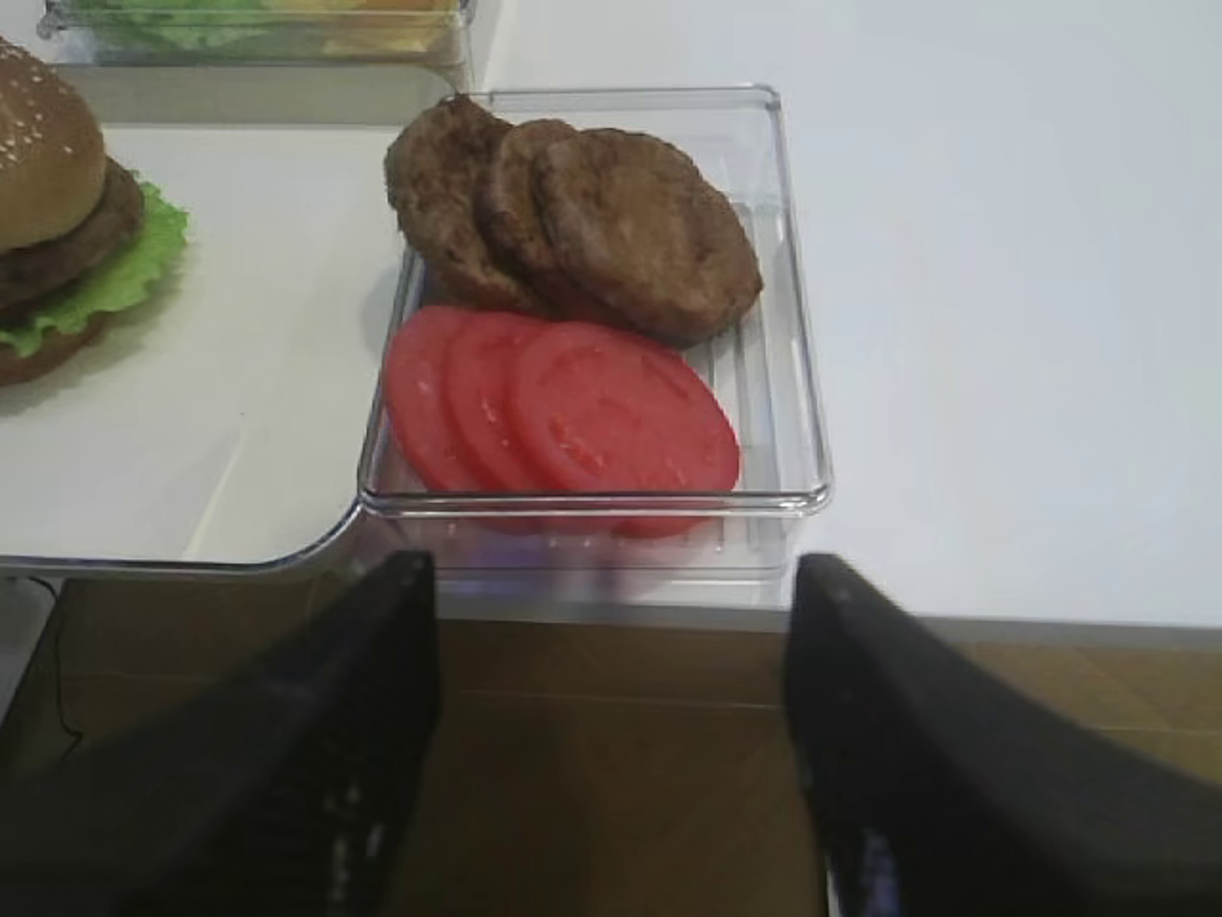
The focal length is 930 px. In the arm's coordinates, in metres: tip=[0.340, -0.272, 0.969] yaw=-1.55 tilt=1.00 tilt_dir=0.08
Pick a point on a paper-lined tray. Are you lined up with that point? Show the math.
Paper-lined tray: pixel (193, 461)
Going straight down, the gripper lands at: (667, 861)
Error right in the picture ≈ -0.159 m
Error up in the picture ≈ 0.130 m
Picture right, in the arm's axes = (cos(yaw), sin(yaw)) = (cos(-1.55), sin(-1.55)) = (0.021, -1.000)
Picture up, in the arm's axes = (-sin(yaw), cos(yaw)) = (1.000, 0.021)
Move = error right × picture right + error up × picture up = -0.159 × (0.021, -1.000) + 0.130 × (1.000, 0.021) = (0.127, 0.162) m
New position = tip + move = (0.340, -0.272) + (0.127, 0.162) = (0.467, -0.110) m
Distance to move = √(0.127² + 0.162²) = 0.206 m
Lined up (within 0.02 m)? 0.206 ≥ 0.02, so no
